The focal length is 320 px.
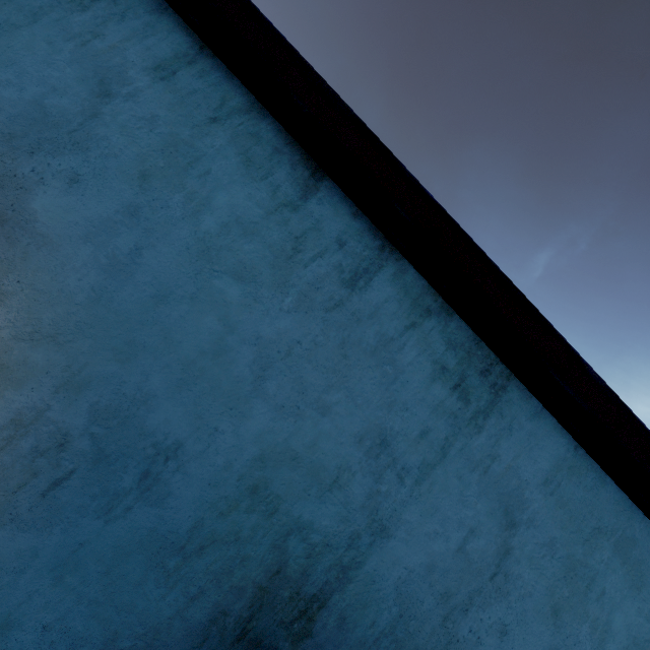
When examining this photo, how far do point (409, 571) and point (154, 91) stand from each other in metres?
2.25

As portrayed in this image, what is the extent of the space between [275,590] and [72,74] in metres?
2.20

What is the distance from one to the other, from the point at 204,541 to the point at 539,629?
1420 mm

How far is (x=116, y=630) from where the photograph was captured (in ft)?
3.59

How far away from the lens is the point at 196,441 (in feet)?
4.01

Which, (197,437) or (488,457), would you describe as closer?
(197,437)

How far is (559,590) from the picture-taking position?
1.39m

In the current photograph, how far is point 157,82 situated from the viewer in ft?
4.62

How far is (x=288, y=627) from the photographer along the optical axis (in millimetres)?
1187

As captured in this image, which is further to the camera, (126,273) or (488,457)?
(488,457)

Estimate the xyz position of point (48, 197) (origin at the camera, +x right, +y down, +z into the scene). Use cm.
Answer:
(-107, -49, 126)

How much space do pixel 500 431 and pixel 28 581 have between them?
1.84 meters

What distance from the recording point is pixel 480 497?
1.39 meters

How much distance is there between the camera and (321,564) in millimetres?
1237

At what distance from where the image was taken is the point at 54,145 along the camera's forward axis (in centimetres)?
129

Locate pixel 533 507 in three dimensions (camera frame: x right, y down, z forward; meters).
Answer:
(0.91, 0.80, 1.42)

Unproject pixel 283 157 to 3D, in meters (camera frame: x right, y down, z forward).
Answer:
(-0.18, -0.75, 1.46)

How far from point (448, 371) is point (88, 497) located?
1465 mm

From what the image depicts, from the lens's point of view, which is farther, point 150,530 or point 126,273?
point 126,273

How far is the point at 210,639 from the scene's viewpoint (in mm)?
1138

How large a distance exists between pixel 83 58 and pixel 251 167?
814 millimetres
